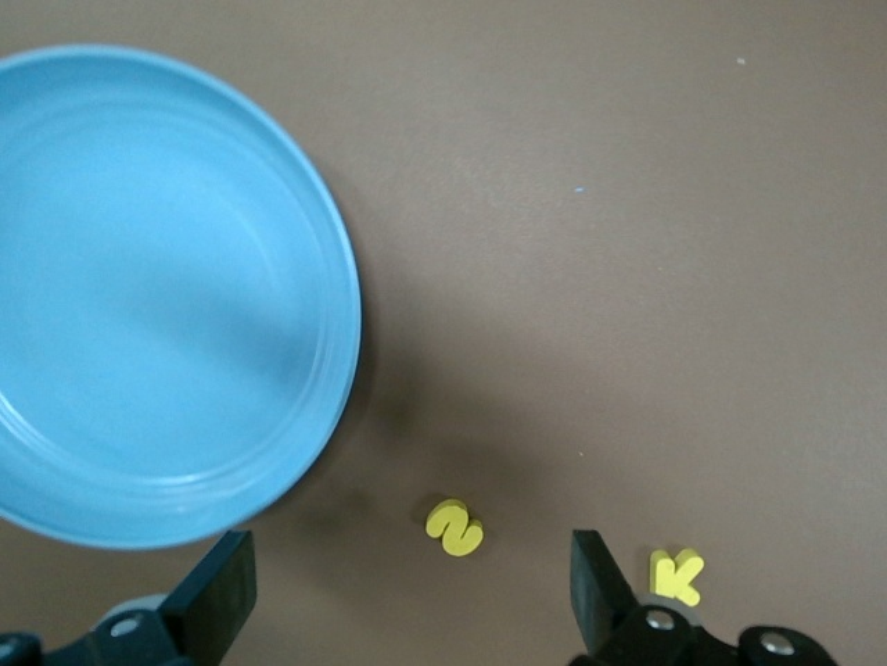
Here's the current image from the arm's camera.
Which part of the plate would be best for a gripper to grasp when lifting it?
Its raised rim
Work out whether, in its camera frame, the gripper shifts up or down to point straight at the blue plate seen at 153,292.
up
Horizontal alignment with the blue plate seen at 153,292 requires moving which way, left or right?
left
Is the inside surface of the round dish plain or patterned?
Plain
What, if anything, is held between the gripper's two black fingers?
Nothing
Given the gripper's current pointing direction, how far ahead of the fingertips is the blue plate seen at 153,292 in centimetres? No need to be exact.
around 7 cm
